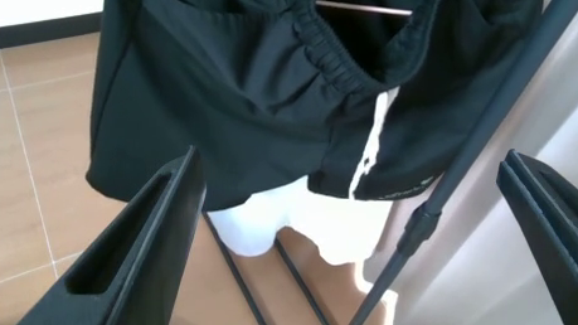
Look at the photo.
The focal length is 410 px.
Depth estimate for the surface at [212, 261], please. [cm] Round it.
Close to 123 centimeters.
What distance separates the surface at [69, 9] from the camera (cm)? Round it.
Roughly 174 centimeters from the viewpoint.
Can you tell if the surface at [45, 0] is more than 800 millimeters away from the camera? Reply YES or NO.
YES
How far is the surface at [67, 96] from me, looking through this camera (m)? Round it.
I'd estimate 1.57 meters.
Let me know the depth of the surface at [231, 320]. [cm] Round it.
Close to 112 centimeters.
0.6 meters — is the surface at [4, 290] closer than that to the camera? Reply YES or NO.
NO
